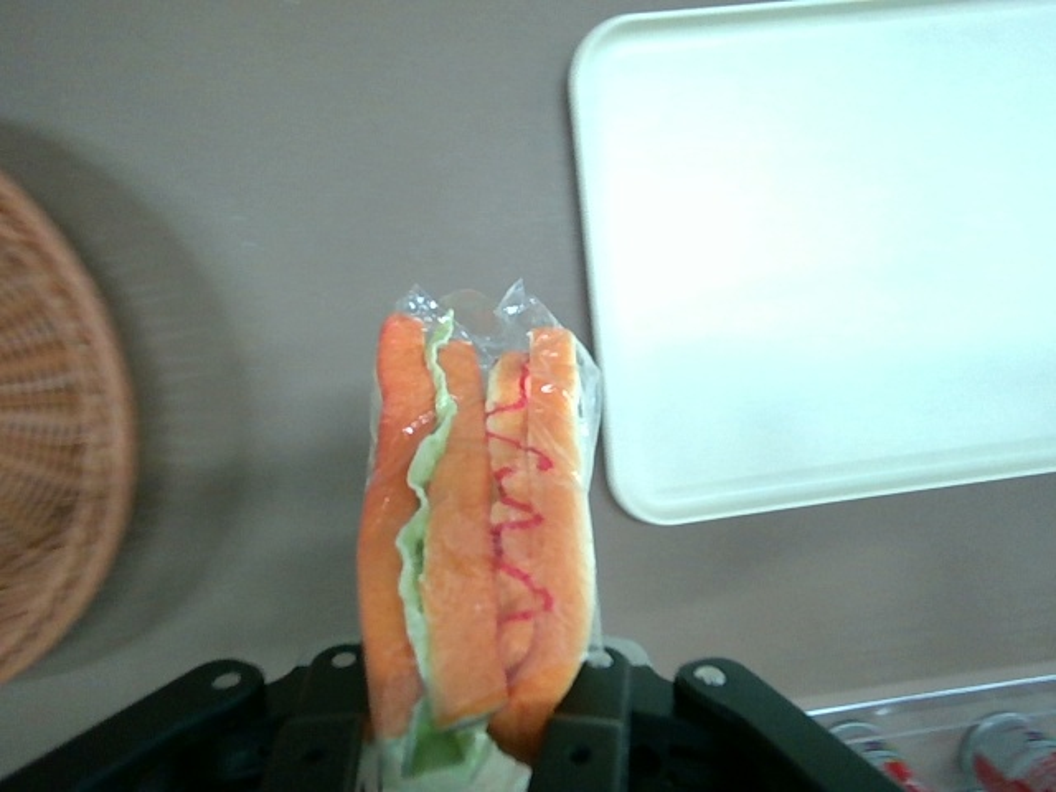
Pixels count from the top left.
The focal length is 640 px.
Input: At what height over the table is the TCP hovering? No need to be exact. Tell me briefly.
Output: The tips are 8 inches up.
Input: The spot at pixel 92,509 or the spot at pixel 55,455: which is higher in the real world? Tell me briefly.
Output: It's the spot at pixel 92,509.
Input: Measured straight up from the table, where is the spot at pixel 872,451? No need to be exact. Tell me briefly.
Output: It's 0 inches up.
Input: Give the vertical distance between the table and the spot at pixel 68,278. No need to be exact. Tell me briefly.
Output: Its height is 2 inches.
